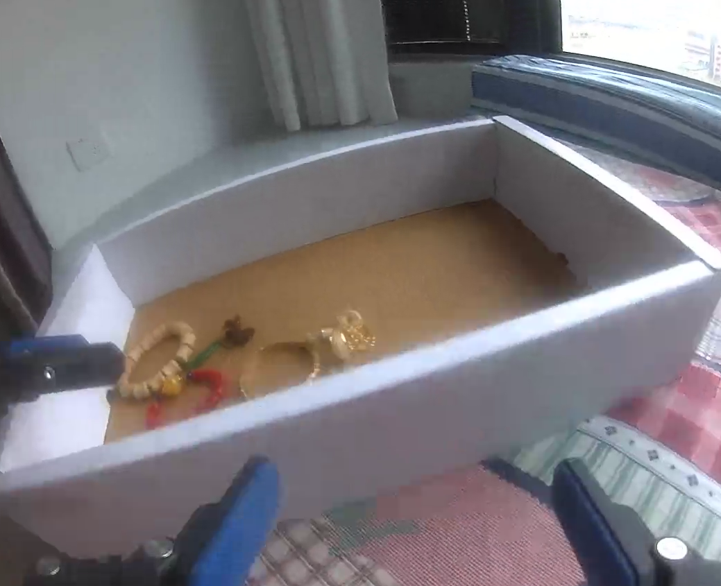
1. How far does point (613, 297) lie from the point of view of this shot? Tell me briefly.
Point (613, 297) sits about 18.4 cm away.
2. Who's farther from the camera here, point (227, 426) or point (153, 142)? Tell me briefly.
My answer is point (153, 142).
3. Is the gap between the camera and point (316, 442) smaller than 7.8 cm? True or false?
False
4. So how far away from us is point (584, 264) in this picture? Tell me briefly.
32.7 cm.
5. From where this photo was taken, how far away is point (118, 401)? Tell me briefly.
Its depth is about 34.1 cm.
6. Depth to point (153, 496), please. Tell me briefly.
Approximately 18.5 cm.
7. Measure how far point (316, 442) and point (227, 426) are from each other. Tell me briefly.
I'd say 4.2 cm.
